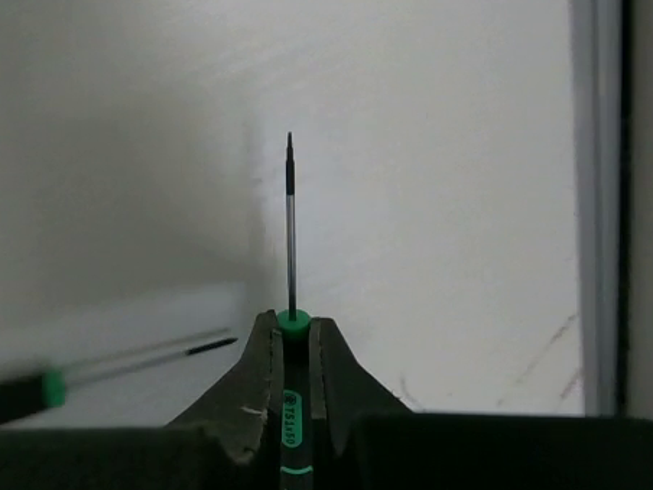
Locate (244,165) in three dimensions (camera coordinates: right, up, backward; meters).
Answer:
(-0.021, 0.020, -0.145)

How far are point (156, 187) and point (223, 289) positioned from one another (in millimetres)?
36

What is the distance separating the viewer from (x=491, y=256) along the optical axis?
192mm

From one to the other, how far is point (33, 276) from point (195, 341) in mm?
48

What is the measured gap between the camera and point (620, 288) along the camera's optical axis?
236 millimetres

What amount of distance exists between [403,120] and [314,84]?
0.094 feet

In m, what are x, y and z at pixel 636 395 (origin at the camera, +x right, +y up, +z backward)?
(0.147, -0.071, -0.275)

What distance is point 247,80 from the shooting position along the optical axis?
13.5 centimetres

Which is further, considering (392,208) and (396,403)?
(392,208)

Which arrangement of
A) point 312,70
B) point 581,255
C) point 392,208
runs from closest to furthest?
1. point 312,70
2. point 392,208
3. point 581,255

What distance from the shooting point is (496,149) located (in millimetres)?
172

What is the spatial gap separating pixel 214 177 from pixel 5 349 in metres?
0.071

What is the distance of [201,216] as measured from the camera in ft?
0.482

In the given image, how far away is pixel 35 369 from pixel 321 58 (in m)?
0.111

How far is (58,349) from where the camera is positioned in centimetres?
15.0

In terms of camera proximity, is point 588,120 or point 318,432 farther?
point 588,120

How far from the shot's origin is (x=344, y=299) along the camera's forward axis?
0.583 feet

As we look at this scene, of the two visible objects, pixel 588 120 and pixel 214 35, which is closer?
pixel 214 35

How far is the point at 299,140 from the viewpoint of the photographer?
147 millimetres

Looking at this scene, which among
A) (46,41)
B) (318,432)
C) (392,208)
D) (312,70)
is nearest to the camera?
(318,432)

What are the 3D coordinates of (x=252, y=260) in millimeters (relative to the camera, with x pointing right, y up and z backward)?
(-21, -4, -159)

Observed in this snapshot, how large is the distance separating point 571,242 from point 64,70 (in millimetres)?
169

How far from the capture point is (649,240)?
22.4 centimetres
